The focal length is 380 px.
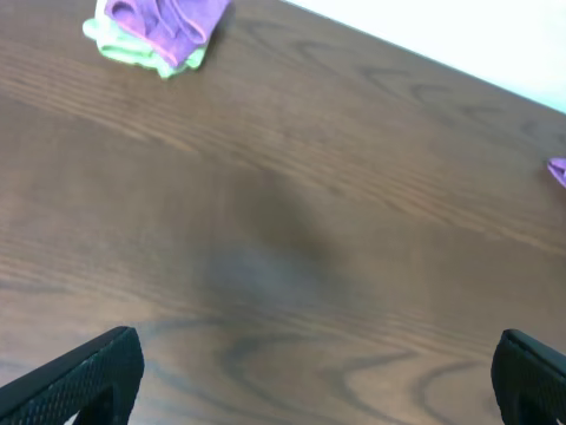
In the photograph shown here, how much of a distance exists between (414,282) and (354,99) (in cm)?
28.8

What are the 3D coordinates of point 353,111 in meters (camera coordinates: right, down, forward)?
(0.105, -0.150, 0.563)

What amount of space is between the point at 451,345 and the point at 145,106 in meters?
0.459

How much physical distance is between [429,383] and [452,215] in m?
0.232

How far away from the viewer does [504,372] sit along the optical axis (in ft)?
0.282

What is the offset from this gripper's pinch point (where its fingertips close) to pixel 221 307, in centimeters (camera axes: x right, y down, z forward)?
(-6.8, 6.1, 29.3)

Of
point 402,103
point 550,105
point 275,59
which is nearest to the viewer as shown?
point 275,59

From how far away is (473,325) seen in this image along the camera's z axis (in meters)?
0.454

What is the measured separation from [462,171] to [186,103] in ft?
1.353

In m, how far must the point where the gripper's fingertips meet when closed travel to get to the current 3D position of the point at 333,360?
0.323

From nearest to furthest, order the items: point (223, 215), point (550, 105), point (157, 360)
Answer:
point (157, 360)
point (223, 215)
point (550, 105)

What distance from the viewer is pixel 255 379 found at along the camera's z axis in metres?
0.365

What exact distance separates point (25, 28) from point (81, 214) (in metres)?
0.254

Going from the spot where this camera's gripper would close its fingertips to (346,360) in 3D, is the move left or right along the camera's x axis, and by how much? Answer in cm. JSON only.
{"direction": "right", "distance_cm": 5.9}

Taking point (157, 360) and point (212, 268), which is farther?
point (212, 268)

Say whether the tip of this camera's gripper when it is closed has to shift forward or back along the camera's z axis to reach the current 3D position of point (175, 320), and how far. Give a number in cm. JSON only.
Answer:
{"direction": "forward", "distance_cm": 27.6}

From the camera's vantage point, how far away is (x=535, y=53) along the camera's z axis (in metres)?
0.661

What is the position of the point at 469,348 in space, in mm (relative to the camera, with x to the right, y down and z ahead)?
(223, 163, 439)

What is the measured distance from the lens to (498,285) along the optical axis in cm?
49.2

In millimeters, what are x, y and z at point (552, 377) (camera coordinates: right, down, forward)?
(51, 31, 68)

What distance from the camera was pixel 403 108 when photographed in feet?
1.967

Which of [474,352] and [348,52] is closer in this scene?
[474,352]

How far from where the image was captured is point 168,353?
0.357 metres

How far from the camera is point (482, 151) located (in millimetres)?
607

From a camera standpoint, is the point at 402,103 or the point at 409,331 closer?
the point at 409,331

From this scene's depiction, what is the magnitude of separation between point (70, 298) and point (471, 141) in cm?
59.5

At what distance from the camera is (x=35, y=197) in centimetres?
38.9
